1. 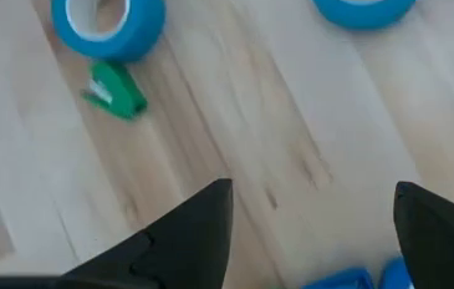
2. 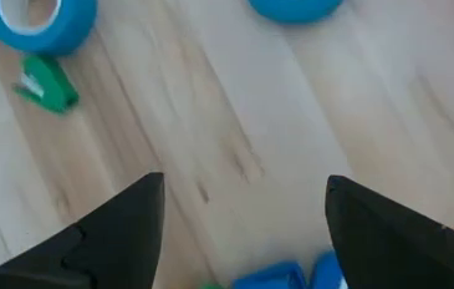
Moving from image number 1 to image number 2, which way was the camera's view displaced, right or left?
right

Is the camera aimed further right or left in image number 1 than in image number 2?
left

